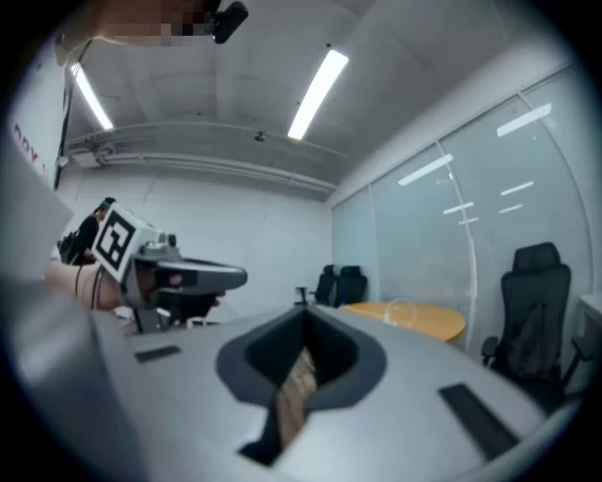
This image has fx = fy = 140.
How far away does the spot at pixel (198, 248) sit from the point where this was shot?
about 2.10 m
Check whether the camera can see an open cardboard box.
no
